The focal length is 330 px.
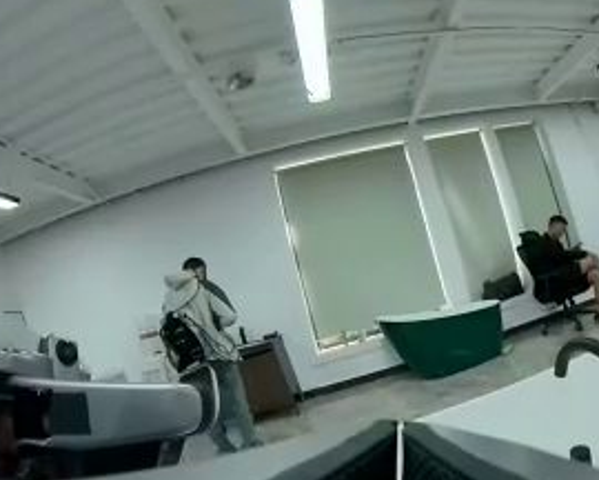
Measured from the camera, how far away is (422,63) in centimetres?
274.4

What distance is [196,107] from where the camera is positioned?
3.00 meters

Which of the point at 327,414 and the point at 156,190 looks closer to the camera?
the point at 327,414

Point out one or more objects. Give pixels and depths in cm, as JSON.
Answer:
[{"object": "green tub", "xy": [447, 334], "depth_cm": 271.1}]

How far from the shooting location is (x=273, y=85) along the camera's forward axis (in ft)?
9.52

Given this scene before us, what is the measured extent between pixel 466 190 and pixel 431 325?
1.80m

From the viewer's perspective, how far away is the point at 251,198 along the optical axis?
379.9 centimetres

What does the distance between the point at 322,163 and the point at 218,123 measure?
1.30 metres

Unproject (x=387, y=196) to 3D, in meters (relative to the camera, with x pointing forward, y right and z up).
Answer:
(3.692, 0.972, 0.500)

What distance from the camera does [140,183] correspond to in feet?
12.35

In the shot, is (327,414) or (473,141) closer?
(327,414)

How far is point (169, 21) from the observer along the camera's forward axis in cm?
194.8

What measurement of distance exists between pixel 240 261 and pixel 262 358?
1102 millimetres

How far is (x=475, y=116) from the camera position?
11.995ft

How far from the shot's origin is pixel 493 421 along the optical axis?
2.858ft

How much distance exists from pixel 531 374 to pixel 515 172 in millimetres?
2575

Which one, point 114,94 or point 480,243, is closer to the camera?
point 114,94

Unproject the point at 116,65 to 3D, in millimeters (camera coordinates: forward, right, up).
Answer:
(2252, -1346, 1207)
